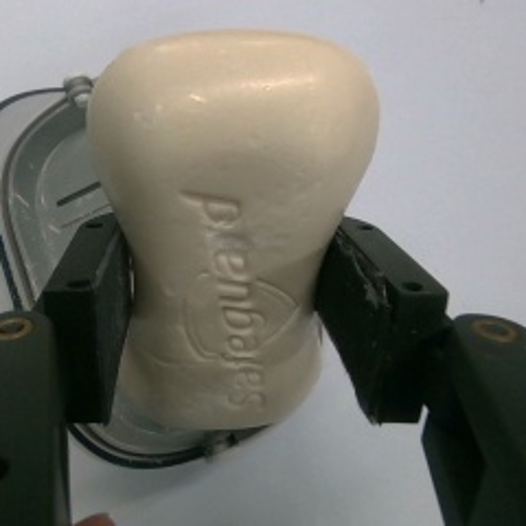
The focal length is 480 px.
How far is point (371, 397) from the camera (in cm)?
8.4
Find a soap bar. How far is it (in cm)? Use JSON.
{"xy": [235, 112], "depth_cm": 7.9}
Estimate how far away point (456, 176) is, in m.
0.211
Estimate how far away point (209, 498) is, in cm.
17.1
